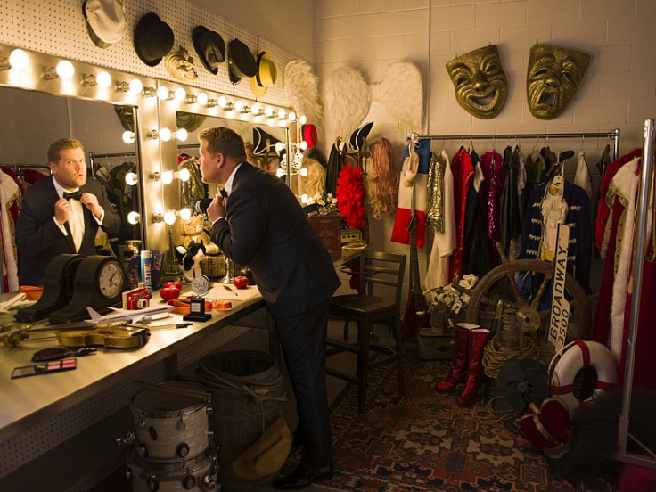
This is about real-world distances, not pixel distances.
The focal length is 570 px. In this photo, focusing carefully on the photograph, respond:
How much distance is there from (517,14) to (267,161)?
2271 mm

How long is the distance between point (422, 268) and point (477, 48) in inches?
73.5

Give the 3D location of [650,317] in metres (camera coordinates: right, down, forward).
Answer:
(1.86, 0.41, 3.30)

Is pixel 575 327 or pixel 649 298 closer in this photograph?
pixel 649 298

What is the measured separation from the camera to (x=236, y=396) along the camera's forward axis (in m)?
2.48

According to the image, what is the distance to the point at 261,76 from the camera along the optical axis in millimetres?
4039

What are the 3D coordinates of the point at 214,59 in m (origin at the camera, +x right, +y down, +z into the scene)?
(-0.68, -1.12, 3.45)

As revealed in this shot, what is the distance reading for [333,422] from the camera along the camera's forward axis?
3.37 meters

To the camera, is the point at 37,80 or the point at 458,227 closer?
the point at 37,80

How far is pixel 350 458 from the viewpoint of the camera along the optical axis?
2.97 metres

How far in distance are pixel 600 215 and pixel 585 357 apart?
1132mm

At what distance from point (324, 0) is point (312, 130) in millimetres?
1243

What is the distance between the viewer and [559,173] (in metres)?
4.12

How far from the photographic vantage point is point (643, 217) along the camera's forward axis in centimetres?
250

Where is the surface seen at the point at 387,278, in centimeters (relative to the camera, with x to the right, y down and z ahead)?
(53, 29, 512)

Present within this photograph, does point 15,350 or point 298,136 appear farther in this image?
point 298,136

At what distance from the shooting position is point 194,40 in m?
3.32

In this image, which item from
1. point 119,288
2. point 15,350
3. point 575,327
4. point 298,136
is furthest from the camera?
point 298,136

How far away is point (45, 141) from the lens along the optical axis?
2.41m

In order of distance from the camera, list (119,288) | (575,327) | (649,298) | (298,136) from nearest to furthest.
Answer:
(119,288) → (649,298) → (575,327) → (298,136)

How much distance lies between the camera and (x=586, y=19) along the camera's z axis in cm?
432

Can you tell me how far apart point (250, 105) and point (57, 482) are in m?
2.59

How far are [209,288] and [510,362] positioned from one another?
5.91 feet
